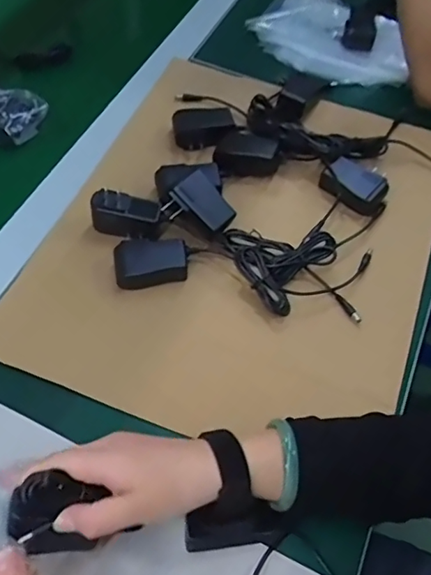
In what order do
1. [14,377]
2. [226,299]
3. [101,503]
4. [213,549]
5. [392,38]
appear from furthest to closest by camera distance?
[392,38], [226,299], [14,377], [213,549], [101,503]

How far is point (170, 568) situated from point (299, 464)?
0.129m

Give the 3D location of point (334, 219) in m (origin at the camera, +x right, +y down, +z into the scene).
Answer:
(0.135, -0.077, 0.625)

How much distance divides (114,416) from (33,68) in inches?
20.57

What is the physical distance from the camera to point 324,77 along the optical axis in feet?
2.571

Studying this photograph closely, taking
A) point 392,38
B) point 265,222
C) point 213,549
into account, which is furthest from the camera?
point 392,38

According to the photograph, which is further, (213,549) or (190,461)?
(213,549)

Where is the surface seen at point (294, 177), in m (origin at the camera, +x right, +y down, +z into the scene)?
(0.097, -0.135, 0.676)

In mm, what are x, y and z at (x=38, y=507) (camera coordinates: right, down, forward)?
(-119, 148, 371)

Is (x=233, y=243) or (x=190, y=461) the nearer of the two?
(x=190, y=461)

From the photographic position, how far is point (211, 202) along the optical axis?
1.875ft

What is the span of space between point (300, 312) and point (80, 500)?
278mm

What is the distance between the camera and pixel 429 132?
0.673 m

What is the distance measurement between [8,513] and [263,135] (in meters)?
0.483

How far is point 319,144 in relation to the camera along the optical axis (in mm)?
638

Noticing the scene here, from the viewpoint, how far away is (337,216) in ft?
2.052

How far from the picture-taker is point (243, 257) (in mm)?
552

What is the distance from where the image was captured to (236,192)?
25.43 inches

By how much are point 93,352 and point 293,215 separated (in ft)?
0.903

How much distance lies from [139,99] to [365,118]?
0.979 feet

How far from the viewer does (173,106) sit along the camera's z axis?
704 millimetres

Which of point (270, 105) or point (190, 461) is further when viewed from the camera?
point (270, 105)

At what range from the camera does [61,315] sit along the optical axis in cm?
54.9
